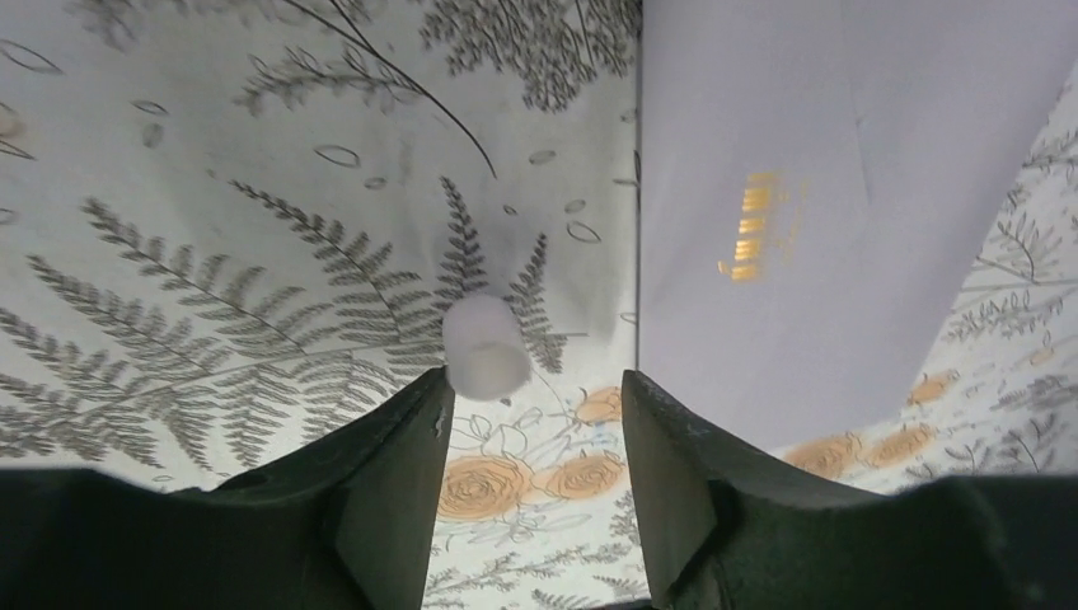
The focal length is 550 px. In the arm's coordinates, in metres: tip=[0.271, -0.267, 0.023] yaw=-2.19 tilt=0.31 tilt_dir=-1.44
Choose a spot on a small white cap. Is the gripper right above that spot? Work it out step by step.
Small white cap: pixel (488, 362)
Going straight down, the gripper lands at: (524, 349)
Gap right in the image ≈ -0.012 m
Gap up in the image ≈ 0.012 m, after correcting for the viewing angle (in raw pixels, the point is below the landing spot)
Image right, in the arm's axes = (cos(yaw), sin(yaw)) = (cos(-2.19), sin(-2.19)) = (-0.580, -0.814)
Image up, in the arm's axes = (-sin(yaw), cos(yaw)) = (0.814, -0.580)
Move = gap right × image right + gap up × image up = -0.012 × (-0.580, -0.814) + 0.012 × (0.814, -0.580) = (0.017, 0.003) m
Goal = tip + move = (0.271, -0.267) + (0.017, 0.003) = (0.288, -0.264) m
Length of the move = √(0.017² + 0.003²) = 0.017 m
Lined up (within 0.02 m)? 0.017 < 0.02, so yes
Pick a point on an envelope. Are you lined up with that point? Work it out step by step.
Envelope: pixel (843, 115)
Going straight down, the gripper lands at: (524, 349)
Gap right in the image ≈ 0.078 m
Gap up in the image ≈ 0.064 m
Image right, in the arm's axes = (cos(yaw), sin(yaw)) = (cos(-2.19), sin(-2.19)) = (-0.580, -0.814)
Image up, in the arm's axes = (-sin(yaw), cos(yaw)) = (0.814, -0.580)
Move = gap right × image right + gap up × image up = 0.078 × (-0.580, -0.814) + 0.064 × (0.814, -0.580) = (0.007, -0.101) m
Goal = tip + move = (0.271, -0.267) + (0.007, -0.101) = (0.278, -0.368) m
Length of the move = √(0.007² + (-0.101)²) = 0.101 m
Lined up (within 0.02 m)? 0.101 ≥ 0.02, so no
